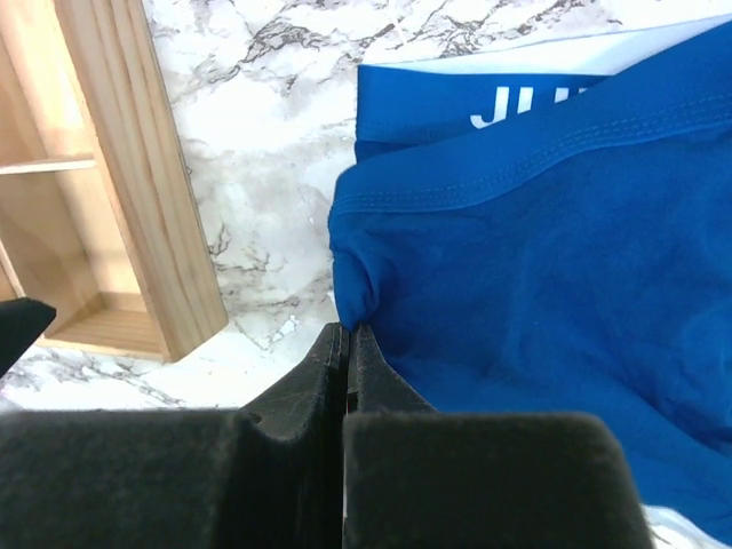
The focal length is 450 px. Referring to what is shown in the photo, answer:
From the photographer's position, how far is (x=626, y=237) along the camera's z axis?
0.561 feet

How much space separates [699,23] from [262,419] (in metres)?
0.18

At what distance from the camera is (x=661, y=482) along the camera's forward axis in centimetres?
18.7

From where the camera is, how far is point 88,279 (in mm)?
315

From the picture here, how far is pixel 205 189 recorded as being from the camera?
254mm

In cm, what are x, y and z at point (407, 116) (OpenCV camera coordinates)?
(1.6, -6.9, 19.0)

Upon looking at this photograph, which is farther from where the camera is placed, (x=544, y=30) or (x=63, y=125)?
(x=63, y=125)

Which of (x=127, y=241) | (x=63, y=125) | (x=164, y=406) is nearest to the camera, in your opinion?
(x=127, y=241)

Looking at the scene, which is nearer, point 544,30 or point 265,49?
point 544,30

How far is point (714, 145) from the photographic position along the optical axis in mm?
153

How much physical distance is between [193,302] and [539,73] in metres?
0.21

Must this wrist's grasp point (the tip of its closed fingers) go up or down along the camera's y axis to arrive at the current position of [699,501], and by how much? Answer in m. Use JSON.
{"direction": "down", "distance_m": 0.076}

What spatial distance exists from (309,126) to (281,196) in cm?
4.0

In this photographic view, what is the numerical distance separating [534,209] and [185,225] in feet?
0.61

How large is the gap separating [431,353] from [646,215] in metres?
0.10

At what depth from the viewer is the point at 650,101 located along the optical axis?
15.3 cm

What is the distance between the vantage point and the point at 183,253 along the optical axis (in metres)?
0.25

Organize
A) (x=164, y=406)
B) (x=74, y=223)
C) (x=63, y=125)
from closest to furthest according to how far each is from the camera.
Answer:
(x=63, y=125)
(x=74, y=223)
(x=164, y=406)

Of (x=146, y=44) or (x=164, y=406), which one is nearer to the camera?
(x=146, y=44)

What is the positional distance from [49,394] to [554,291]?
467 millimetres

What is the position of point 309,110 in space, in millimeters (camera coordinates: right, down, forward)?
(-28, -79, 212)

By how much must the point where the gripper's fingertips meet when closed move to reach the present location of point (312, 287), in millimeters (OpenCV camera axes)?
(-26, -14, 103)

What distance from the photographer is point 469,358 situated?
0.20 m

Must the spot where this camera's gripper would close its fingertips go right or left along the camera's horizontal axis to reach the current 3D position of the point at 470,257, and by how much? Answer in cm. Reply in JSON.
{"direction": "right", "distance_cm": 4.7}

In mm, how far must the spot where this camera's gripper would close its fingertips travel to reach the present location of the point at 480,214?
72

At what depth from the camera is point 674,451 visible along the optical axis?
183 mm

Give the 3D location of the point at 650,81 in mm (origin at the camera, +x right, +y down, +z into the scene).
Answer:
(97, -67, 152)
